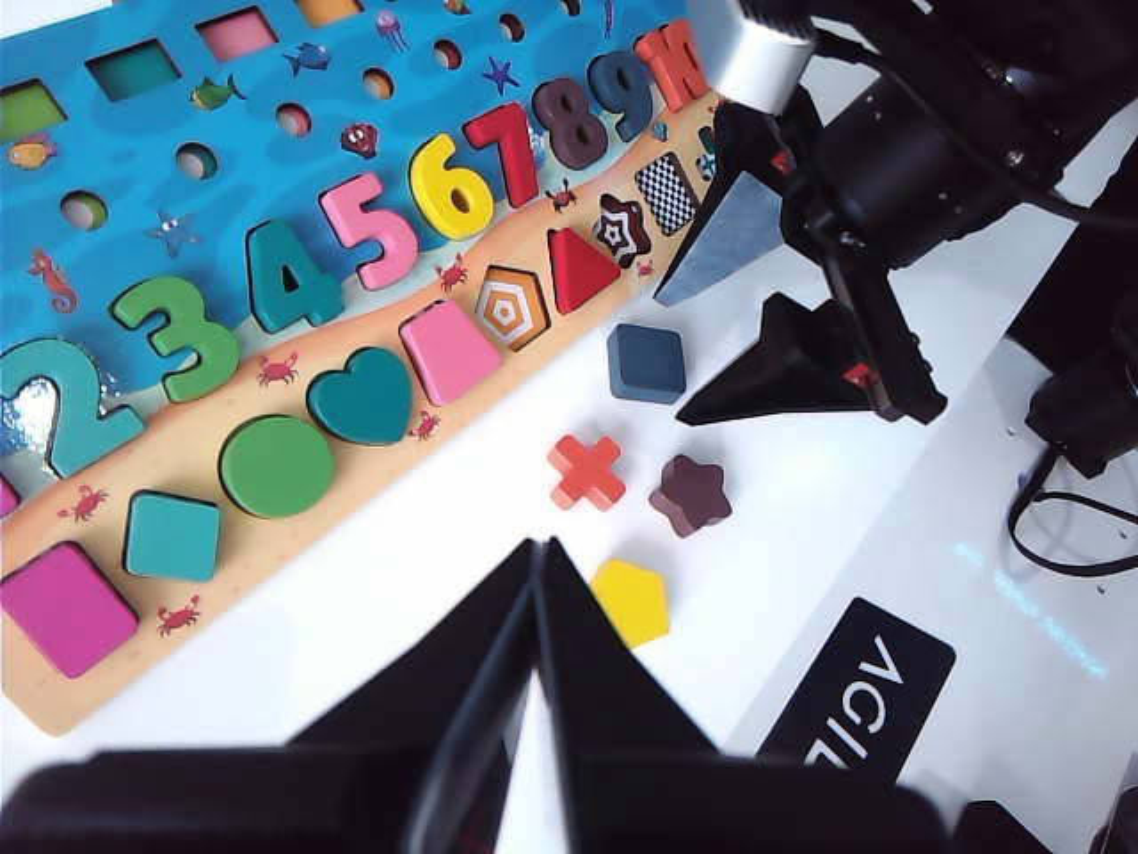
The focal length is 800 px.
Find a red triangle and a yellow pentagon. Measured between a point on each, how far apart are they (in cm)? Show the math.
Red triangle: pixel (582, 271), depth ≈ 33.4 cm
Yellow pentagon: pixel (630, 591), depth ≈ 29.8 cm
Gap across the image ≈ 12.7 cm
Depth gap = 33.4 − 29.8 = 3.6 cm
Distance = √(gap across the image² + depth gap²) = √(12.7² + 3.6²) = 13.2 cm
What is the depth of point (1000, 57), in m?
0.227
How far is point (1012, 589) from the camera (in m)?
0.443
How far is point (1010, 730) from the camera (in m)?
0.407
